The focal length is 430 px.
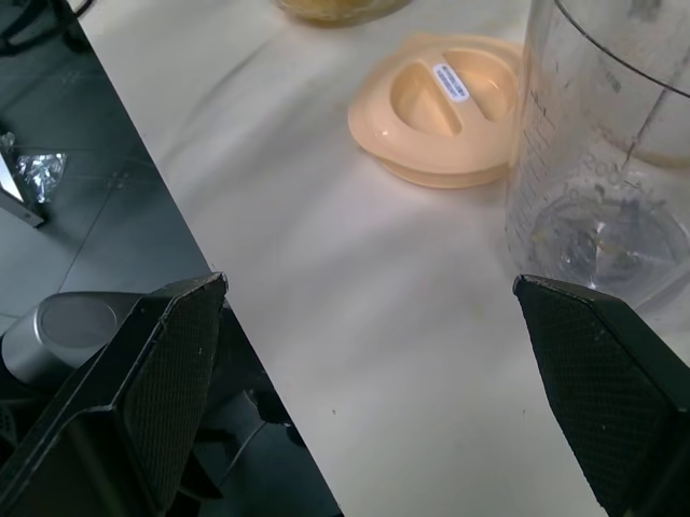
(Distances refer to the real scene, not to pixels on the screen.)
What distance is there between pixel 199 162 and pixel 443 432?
0.811ft

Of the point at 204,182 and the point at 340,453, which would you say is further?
the point at 204,182

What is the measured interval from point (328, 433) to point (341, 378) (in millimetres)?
28

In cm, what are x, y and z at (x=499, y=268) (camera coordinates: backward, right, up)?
(-23.3, 8.7, -0.5)

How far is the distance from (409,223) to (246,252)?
0.104 meters

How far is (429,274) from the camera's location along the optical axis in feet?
0.786

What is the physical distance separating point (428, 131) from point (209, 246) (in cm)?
15.8

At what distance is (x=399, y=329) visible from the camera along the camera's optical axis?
0.751ft

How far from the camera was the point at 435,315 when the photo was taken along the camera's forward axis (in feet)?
0.748

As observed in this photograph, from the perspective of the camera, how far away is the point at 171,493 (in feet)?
0.226

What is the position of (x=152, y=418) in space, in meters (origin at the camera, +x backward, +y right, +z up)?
(-0.062, -0.028, -0.024)

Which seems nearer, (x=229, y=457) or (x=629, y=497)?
(x=629, y=497)

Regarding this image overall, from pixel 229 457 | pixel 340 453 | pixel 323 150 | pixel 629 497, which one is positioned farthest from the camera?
pixel 229 457

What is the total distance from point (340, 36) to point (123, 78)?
205 mm

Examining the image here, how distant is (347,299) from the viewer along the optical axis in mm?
243

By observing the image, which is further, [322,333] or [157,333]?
[322,333]

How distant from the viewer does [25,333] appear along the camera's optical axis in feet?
1.116

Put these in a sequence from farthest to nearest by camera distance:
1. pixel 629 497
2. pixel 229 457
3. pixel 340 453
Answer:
pixel 229 457 > pixel 340 453 > pixel 629 497

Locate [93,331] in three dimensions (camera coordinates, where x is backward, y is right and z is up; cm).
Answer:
(-35.8, -20.9, -6.1)

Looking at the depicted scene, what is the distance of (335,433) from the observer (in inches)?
8.37

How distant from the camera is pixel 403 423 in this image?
0.207 meters

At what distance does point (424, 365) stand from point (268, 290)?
10.1cm

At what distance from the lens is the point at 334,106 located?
12.40 inches
